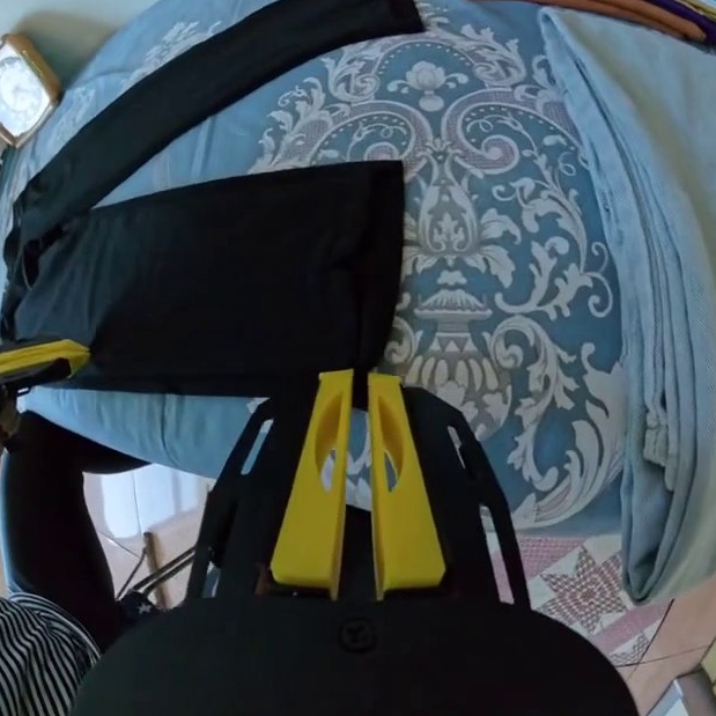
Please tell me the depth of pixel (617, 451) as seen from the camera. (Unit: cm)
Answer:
Roughly 14.2 centimetres from the viewpoint.
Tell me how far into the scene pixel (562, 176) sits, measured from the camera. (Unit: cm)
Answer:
The camera is 16.4 centimetres from pixel (562, 176).
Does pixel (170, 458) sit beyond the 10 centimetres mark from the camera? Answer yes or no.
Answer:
yes
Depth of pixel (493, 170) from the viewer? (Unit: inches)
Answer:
Close to 7.0 inches.
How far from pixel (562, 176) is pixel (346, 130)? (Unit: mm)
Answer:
Best guess: 152 millimetres.
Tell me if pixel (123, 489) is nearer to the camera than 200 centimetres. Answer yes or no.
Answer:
yes
